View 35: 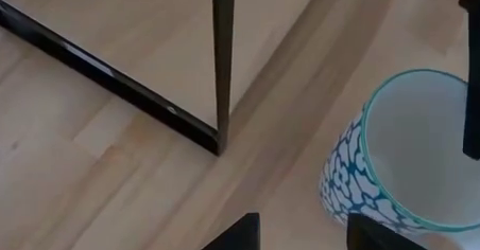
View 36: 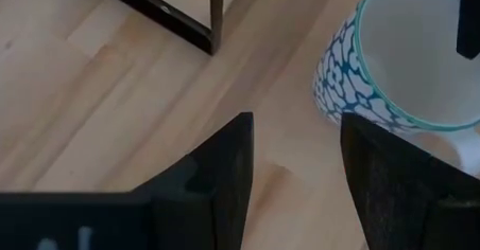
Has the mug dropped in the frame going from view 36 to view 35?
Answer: Yes.
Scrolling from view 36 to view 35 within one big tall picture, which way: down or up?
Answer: Up.
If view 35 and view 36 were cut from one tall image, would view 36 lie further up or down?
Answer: Down.
